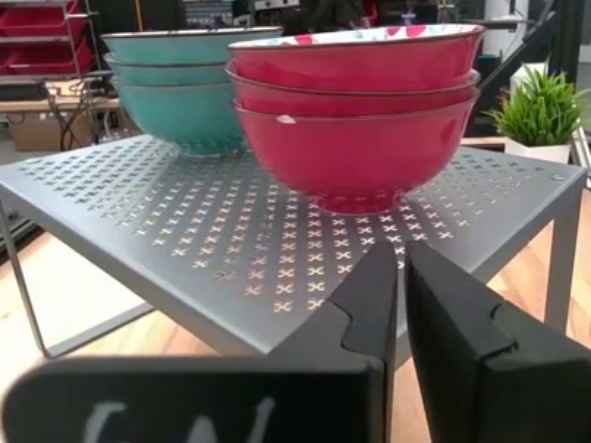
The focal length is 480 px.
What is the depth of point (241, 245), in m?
0.20
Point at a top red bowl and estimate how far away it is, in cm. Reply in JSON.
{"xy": [418, 56], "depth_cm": 17.1}
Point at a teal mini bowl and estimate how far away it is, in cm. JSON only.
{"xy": [135, 74], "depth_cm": 28.1}
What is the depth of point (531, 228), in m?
0.22
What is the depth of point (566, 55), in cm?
72.2
